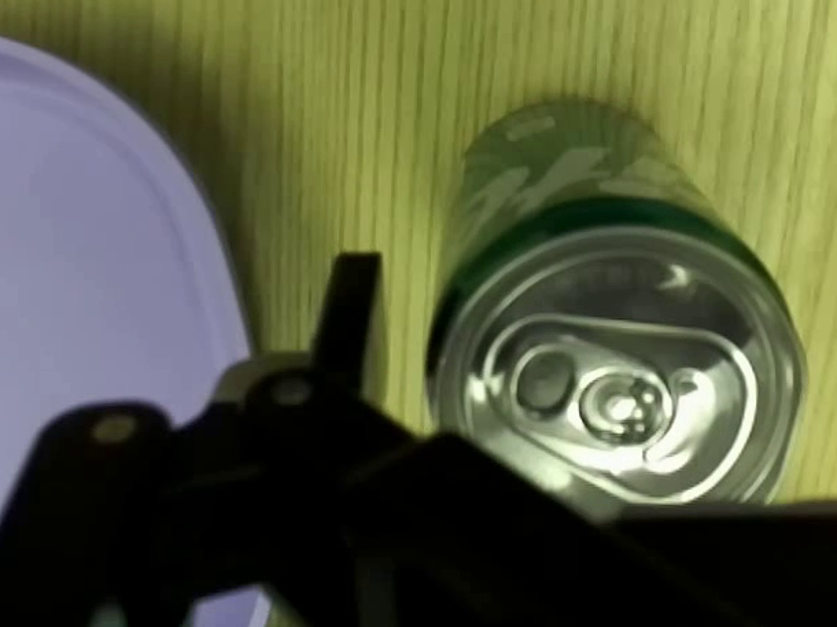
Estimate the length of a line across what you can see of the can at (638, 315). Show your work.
Physical size ≈ 5.3 cm
Endpoints: (443, 287), (797, 338)
Apparent size = √((797 − 443)² + (338 − 287)²) = 358 px
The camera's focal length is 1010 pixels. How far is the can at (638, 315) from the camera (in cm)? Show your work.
Depth = focal length × physical size / apparent size = 1010 × 5.3 / 358 = 15.0 cm
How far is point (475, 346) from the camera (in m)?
0.147
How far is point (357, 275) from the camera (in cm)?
14.6
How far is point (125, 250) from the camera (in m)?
0.242
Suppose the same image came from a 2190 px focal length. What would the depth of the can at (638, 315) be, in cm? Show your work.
Depth = focal length × physical size / apparent size = 2190 × 5.3 / 358 = 32.4 cm
